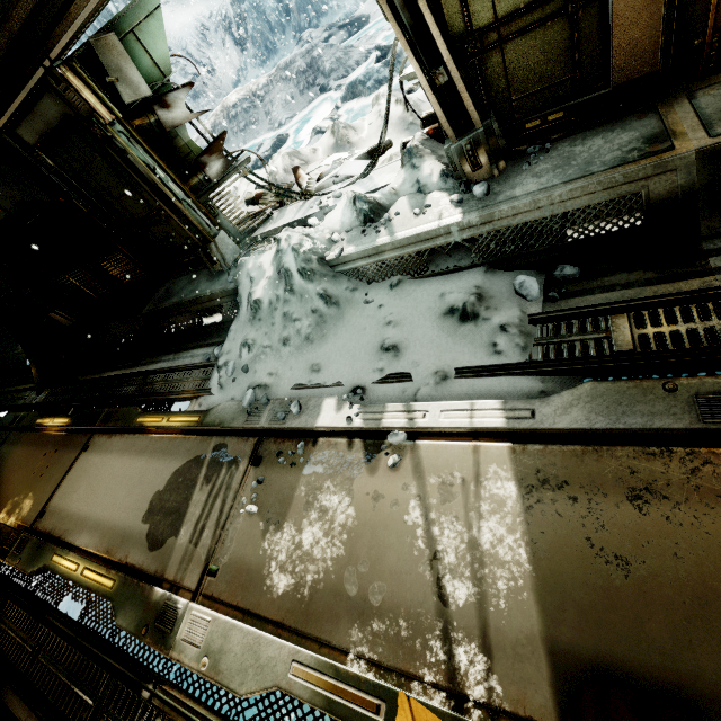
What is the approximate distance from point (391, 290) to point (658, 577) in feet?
9.51

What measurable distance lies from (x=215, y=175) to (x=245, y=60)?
28803mm

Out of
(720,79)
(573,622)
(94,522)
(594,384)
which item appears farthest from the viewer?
(94,522)

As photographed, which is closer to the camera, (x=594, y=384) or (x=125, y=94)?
(x=594, y=384)

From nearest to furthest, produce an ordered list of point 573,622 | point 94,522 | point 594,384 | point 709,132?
point 573,622, point 594,384, point 709,132, point 94,522

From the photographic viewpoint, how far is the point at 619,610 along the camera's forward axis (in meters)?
1.71

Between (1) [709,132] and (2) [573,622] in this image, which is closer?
(2) [573,622]

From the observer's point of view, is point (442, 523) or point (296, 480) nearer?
point (442, 523)

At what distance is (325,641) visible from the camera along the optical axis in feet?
7.39

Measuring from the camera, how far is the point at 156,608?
297cm

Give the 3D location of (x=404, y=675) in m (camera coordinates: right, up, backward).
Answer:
(0.24, -1.71, -1.96)

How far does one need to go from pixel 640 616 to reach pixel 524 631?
526mm

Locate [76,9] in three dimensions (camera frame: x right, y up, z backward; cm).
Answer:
(-267, 329, -338)

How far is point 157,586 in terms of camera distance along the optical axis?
3160 mm

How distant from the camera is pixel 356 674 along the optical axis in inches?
80.1

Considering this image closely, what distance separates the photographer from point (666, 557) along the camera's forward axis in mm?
1738

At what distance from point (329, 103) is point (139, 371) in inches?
526

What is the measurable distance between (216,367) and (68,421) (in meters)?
3.56

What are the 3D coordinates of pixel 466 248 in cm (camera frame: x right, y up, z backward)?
(104, 110, -353)

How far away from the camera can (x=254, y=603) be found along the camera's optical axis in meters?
2.63

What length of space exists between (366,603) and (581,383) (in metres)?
1.97

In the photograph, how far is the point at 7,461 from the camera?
652 centimetres

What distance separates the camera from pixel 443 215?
3516 mm
